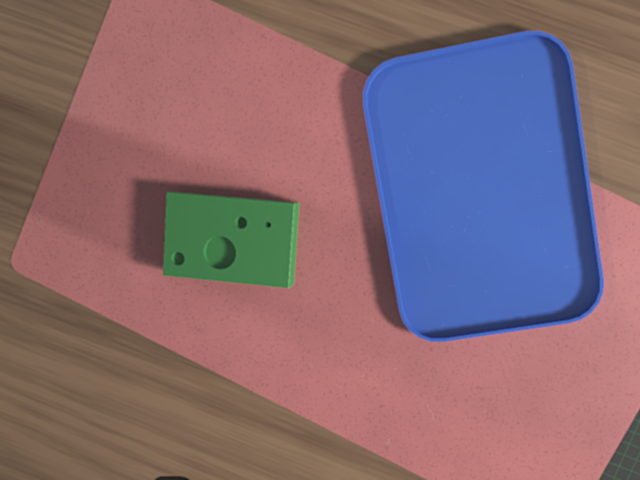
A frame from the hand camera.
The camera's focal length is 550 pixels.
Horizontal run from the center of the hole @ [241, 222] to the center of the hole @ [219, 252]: 2.9 cm
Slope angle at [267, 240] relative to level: 0 degrees
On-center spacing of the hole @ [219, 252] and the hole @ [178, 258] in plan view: 3.3 cm
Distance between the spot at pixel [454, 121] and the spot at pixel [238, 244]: 18.4 cm
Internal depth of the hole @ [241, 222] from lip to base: 0.5 cm
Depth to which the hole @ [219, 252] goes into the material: 0.5 cm
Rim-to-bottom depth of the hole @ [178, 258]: 0.4 cm
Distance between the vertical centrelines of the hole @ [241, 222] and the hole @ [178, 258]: 5.7 cm
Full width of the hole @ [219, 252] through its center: 2.5 cm
